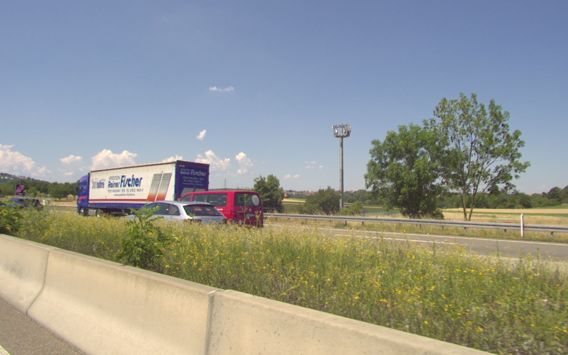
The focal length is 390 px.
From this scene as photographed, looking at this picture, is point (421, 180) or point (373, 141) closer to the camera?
point (421, 180)

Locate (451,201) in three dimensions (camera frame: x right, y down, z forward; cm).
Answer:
(1066, 149, 2439)

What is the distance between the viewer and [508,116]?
73.5 ft

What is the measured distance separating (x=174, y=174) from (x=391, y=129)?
1481 centimetres

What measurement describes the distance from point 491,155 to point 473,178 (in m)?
1.91

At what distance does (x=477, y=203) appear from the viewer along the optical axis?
23763 mm

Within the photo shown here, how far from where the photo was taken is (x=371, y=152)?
92.4ft

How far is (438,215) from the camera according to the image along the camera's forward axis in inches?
1063

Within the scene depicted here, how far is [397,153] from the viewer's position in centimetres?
2694

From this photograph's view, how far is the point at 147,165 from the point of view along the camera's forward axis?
2728 cm

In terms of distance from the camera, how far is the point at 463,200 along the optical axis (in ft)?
80.1

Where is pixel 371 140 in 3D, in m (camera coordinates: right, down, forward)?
(6.32, -2.61, 27.93)

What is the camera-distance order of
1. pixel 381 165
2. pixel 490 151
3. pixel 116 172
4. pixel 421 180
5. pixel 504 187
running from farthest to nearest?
pixel 116 172 → pixel 381 165 → pixel 421 180 → pixel 504 187 → pixel 490 151

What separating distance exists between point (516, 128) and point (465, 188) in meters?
4.44

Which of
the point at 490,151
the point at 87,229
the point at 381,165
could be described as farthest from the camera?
the point at 381,165

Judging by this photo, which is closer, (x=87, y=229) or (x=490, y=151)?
(x=87, y=229)

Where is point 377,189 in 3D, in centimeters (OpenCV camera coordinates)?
(677, 84, 2800)

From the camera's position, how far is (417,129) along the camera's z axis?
85.5ft

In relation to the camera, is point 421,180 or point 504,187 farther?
point 421,180

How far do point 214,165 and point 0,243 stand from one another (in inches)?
753

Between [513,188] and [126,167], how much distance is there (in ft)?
86.4

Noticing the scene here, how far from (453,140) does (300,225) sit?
79.4 feet

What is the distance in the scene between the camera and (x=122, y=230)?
6.43m
